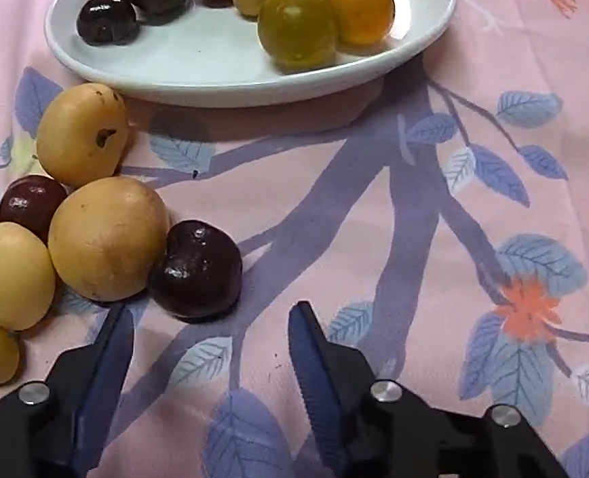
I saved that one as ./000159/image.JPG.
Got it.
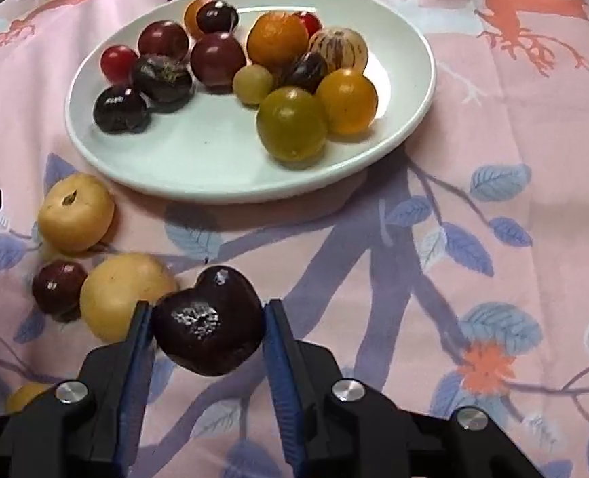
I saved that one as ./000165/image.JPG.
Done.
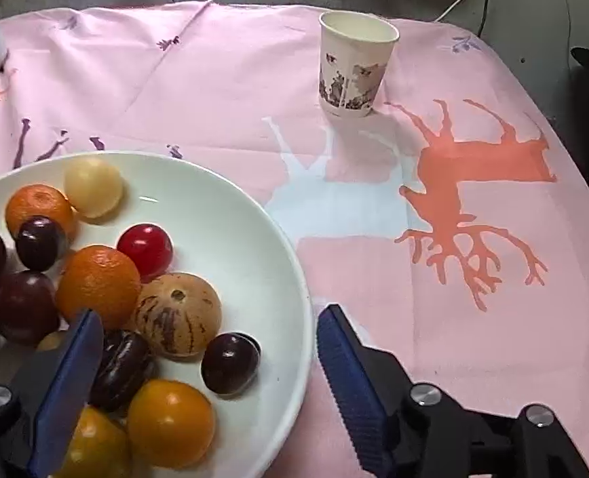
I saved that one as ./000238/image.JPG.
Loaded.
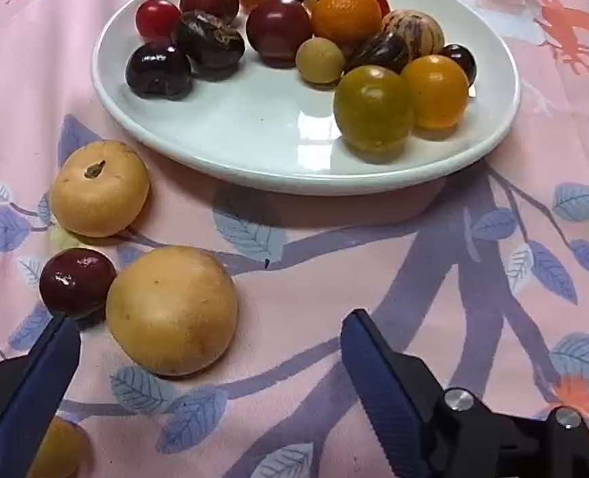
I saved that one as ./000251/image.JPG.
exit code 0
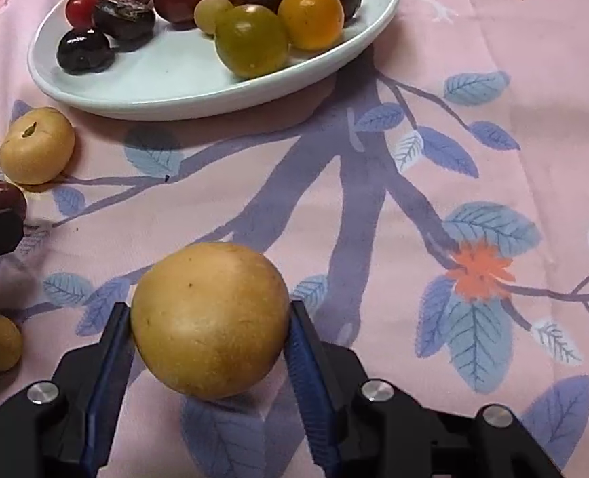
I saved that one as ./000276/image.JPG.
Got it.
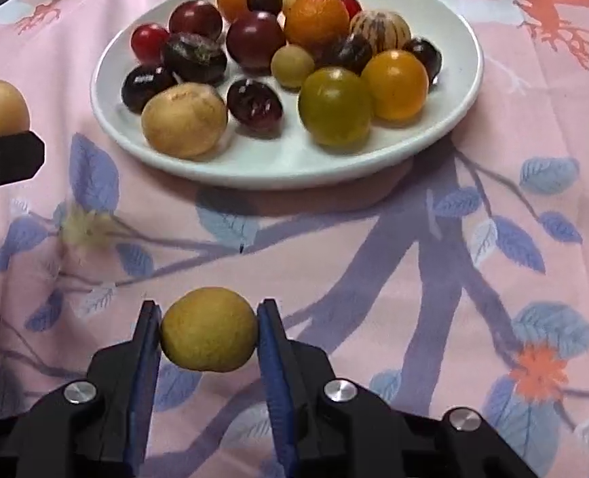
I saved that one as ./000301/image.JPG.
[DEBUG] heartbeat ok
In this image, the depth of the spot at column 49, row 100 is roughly 283 millimeters.
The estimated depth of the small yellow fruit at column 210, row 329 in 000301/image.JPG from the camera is 109 millimeters.
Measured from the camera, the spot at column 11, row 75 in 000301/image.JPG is 323 millimeters away.
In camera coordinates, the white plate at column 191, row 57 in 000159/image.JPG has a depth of 204 millimeters.
